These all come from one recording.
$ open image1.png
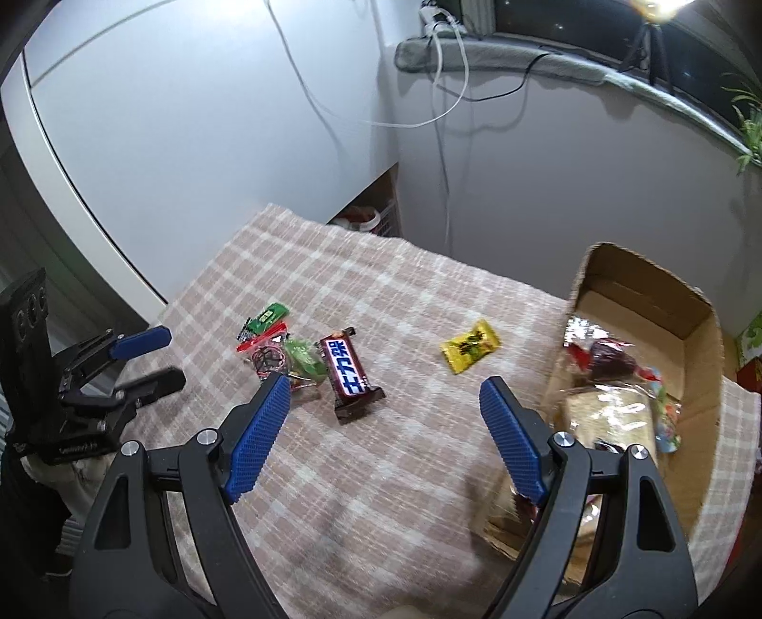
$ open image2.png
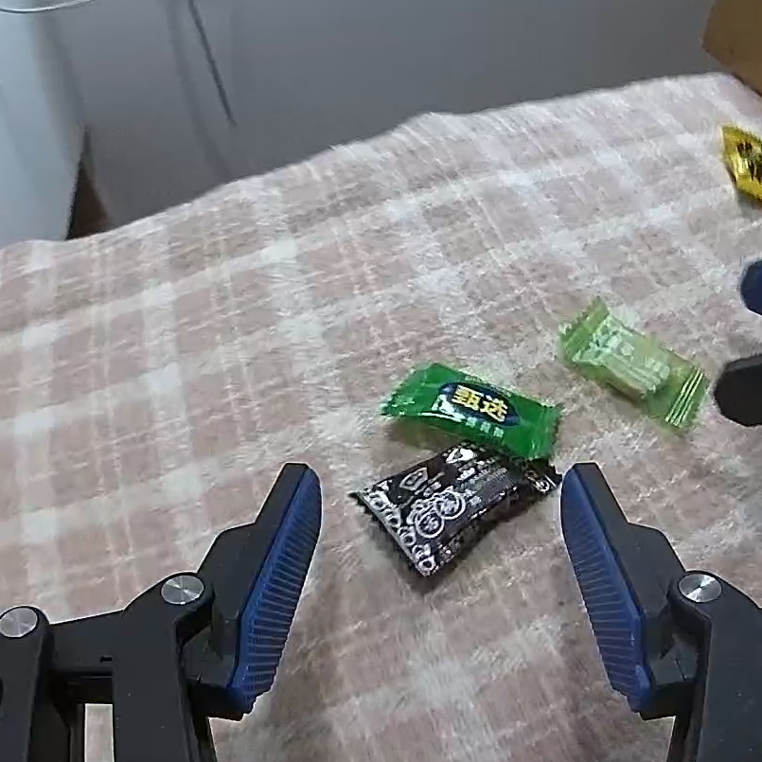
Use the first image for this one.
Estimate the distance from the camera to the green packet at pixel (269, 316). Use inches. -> 11.0
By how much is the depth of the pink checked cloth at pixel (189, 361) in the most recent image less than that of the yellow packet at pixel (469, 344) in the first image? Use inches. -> 2.3
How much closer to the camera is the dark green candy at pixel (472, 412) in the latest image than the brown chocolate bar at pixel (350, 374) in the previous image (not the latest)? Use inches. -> 2.7
